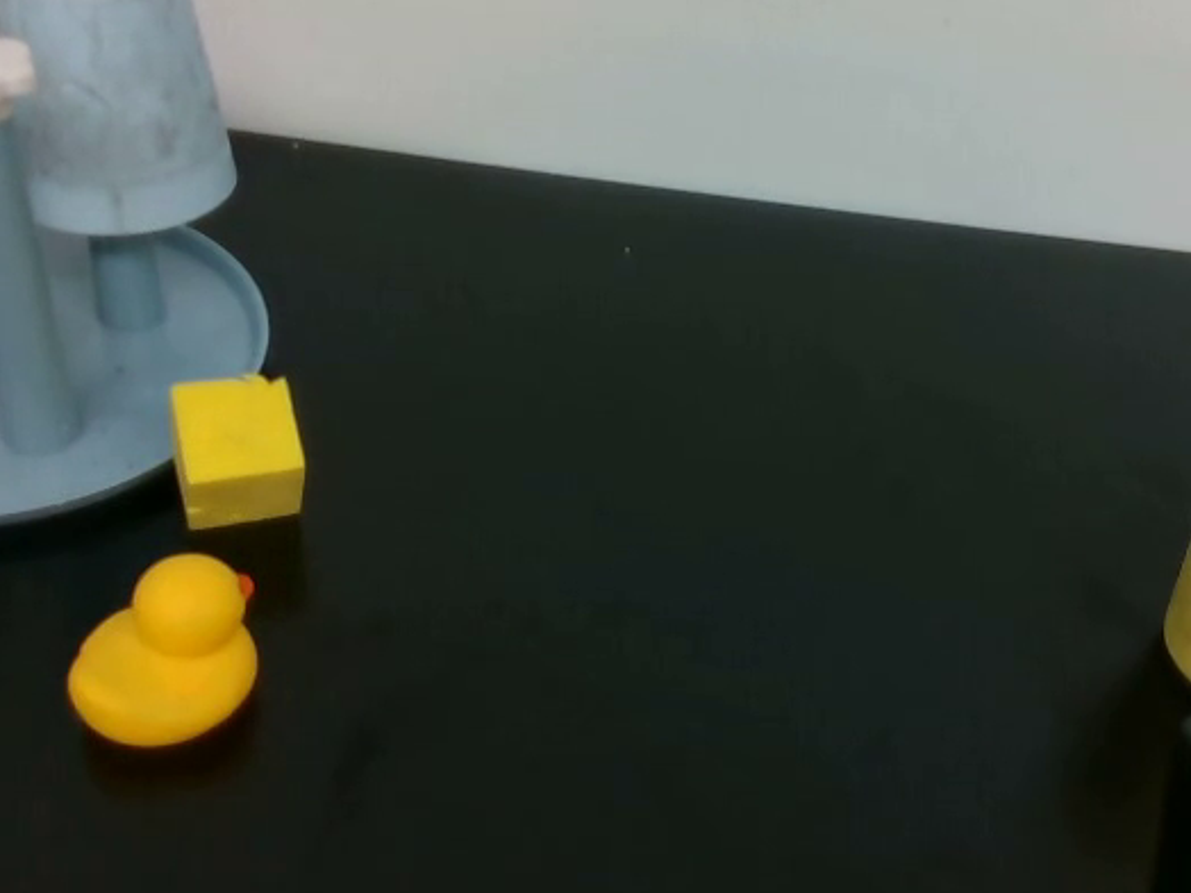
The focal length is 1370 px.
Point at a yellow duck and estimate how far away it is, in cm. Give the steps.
Position in the image: (164, 669)
Edge pixels: (122, 612), (235, 711)
Apparent span = √((235 − 122)² + (711 − 612)²) = 150 px
Real span ≈ 3.6 cm
Distance from the camera = focal length × real span / apparent span = 1370 × 3.6 / 150 = 32.9 cm
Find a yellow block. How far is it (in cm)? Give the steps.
Position in the image: (235, 430)
Edge pixels: (227, 381), (249, 520)
Apparent span = √((249 − 227)² + (520 − 381)²) = 141 px
Real span ≈ 3.9 cm
Distance from the camera = focal length × real span / apparent span = 1370 × 3.9 / 141 = 37.9 cm
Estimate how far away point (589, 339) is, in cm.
48.4
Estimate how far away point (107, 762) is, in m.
0.33
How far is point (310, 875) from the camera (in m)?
0.32
